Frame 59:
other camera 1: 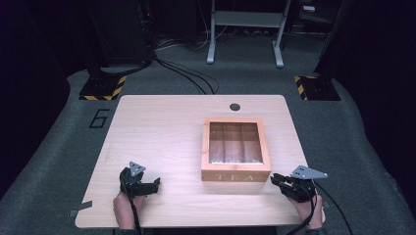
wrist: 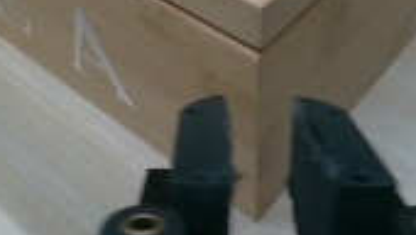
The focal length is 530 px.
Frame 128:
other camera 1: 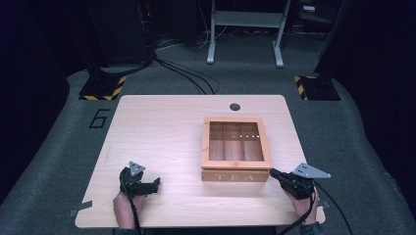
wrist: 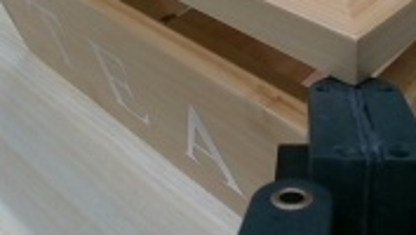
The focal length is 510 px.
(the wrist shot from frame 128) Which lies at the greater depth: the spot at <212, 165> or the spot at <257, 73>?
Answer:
The spot at <212, 165>.
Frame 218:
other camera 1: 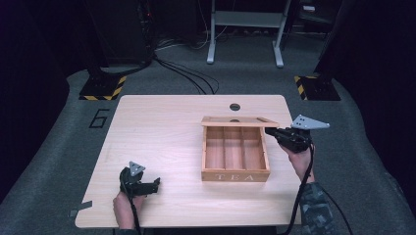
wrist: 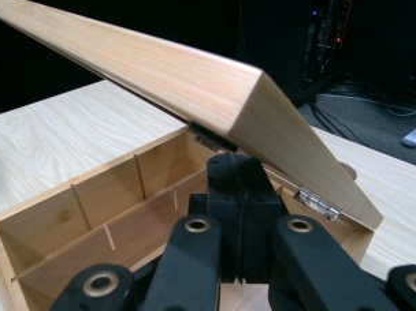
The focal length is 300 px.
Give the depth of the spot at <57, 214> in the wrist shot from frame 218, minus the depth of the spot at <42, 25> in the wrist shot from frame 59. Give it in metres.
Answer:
0.100 metres.
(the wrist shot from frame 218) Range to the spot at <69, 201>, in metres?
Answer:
0.284 metres.
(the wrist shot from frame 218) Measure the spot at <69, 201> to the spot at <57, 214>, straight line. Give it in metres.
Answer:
0.017 metres.
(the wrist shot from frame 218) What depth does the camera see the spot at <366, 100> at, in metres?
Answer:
2.006 metres.
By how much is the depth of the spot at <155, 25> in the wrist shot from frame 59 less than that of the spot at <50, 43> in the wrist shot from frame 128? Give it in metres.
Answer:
0.128 metres.
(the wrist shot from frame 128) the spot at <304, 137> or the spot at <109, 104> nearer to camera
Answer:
The spot at <304, 137>.
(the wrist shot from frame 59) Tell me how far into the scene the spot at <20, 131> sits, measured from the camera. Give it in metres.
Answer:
0.194 metres.
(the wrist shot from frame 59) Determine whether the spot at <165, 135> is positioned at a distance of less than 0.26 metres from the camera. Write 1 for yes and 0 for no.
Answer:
1
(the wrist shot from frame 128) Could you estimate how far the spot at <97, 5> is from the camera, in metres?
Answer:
0.180 metres.
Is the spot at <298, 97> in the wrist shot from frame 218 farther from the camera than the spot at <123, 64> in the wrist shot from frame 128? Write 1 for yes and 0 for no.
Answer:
1
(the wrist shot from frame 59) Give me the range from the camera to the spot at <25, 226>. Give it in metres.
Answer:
0.171 metres.
